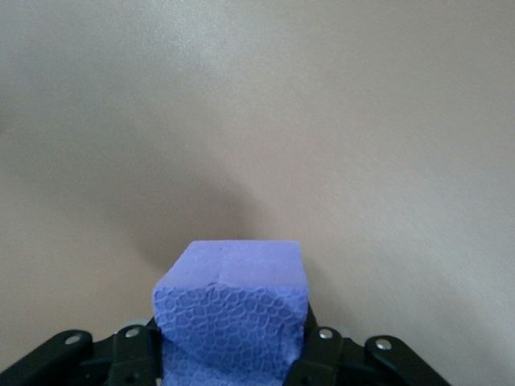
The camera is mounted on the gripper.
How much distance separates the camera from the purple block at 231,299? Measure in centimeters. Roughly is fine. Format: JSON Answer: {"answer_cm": 11}
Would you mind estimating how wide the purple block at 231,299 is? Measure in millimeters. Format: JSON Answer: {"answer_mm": 56}
